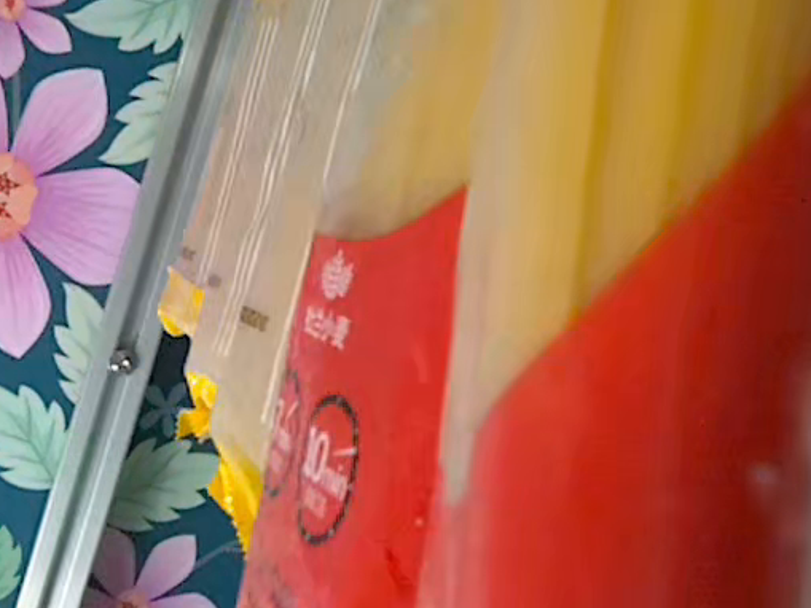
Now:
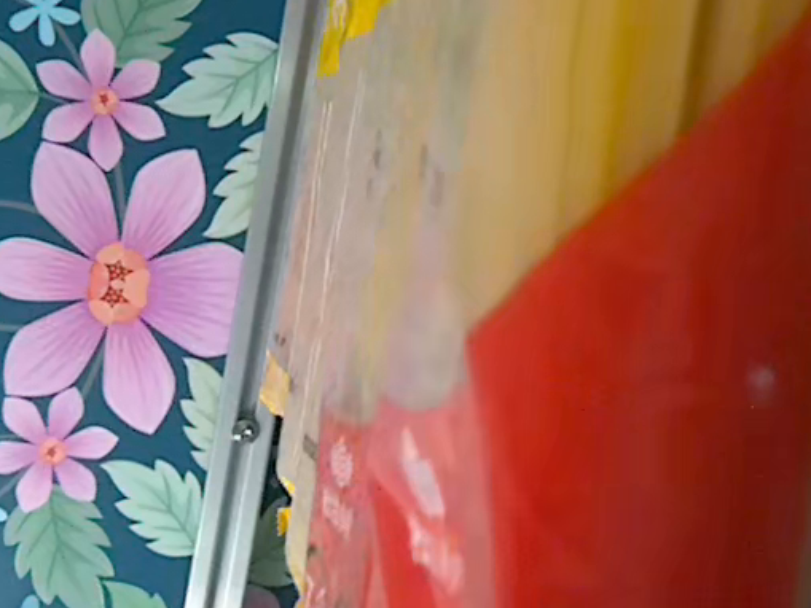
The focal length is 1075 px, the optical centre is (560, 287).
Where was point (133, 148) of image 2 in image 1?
[34, 59]
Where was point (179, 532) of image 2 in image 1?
[37, 463]
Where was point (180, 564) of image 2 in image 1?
[35, 497]
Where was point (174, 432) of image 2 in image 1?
[43, 358]
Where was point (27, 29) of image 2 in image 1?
out of view
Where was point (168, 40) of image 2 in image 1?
out of view
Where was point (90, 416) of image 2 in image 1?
out of view
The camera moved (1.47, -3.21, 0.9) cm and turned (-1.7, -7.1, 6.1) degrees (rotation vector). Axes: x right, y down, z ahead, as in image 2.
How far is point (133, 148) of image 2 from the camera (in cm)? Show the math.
Same point in image 1: (34, 59)
Lens distortion: small, but non-square pixels can throw off triangulation
Depth ≈ 56.2 cm
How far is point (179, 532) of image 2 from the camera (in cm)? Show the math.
Same point in image 1: (37, 463)
Lens distortion: small, but non-square pixels can throw off triangulation
Depth ≈ 59.3 cm
